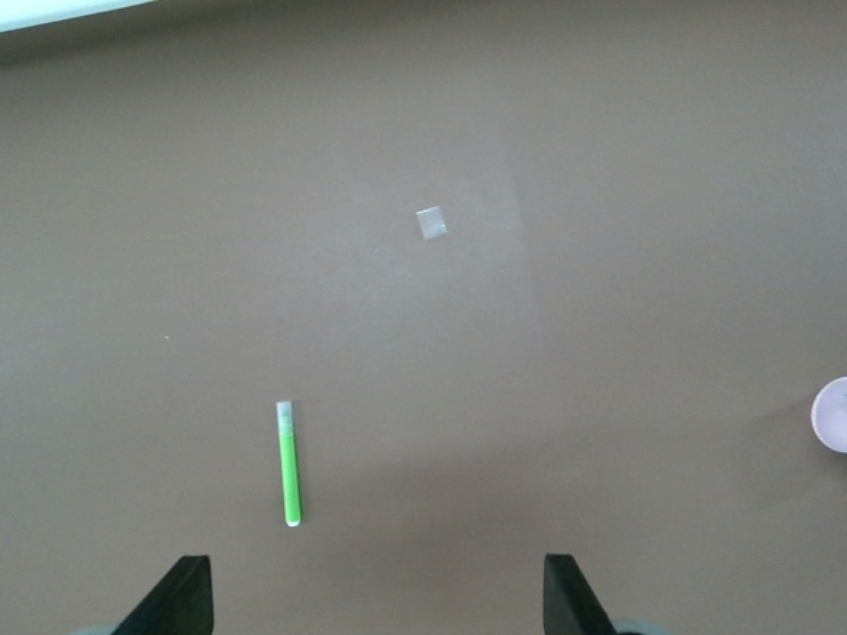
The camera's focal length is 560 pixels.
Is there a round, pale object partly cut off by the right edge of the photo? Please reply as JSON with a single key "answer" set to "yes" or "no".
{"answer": "yes"}
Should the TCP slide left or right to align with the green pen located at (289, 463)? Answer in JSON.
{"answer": "left"}
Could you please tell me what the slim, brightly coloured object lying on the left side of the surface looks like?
A green pen or marker
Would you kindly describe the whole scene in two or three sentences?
The view looks down on a plain brownish-grey surface with a slim green and whitish pen-like object on the left and a small, pale square piece near the upper middle. A round, pale object is partly visible at the right edge. Two dark gripper fingers reach in from the bottom of the photo, and a bright strip shows in the top left corner.
